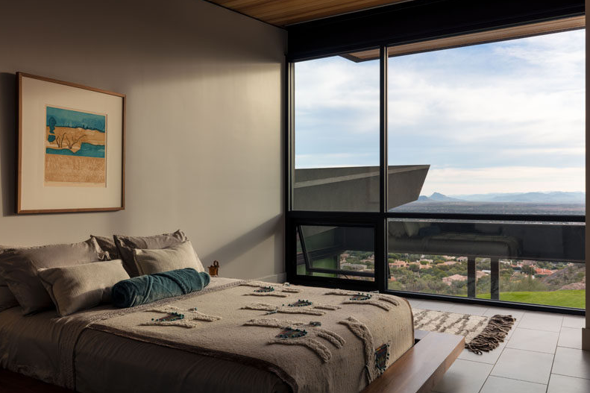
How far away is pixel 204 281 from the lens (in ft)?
11.8

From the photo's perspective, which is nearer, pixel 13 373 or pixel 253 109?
pixel 13 373

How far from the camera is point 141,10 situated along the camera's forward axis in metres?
4.49

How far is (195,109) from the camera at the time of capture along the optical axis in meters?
5.05

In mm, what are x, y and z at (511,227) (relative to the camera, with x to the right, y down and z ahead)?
(2111, 306, 5079)

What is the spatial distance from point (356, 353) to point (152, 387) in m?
0.95

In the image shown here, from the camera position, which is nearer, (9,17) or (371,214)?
(9,17)

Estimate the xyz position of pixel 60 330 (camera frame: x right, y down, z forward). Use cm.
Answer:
(-120, 69, 266)

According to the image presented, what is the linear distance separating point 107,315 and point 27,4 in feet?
7.54

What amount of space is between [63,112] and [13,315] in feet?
5.13

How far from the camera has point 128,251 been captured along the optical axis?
11.8ft

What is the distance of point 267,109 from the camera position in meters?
6.00

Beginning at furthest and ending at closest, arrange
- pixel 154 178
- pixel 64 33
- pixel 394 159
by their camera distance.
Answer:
pixel 394 159 → pixel 154 178 → pixel 64 33

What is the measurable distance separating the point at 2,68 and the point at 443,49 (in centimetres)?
408

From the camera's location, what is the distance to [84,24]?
4.00 metres

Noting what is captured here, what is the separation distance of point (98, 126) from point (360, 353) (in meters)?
2.73

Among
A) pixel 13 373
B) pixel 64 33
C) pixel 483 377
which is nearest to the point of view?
pixel 13 373

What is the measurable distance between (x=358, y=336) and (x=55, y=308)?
5.66 feet

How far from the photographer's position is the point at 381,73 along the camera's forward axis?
569 centimetres

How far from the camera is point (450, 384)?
3121 mm

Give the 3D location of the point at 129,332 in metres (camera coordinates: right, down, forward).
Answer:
(-0.79, 0.65, 2.49)

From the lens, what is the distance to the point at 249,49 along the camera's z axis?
5715 mm
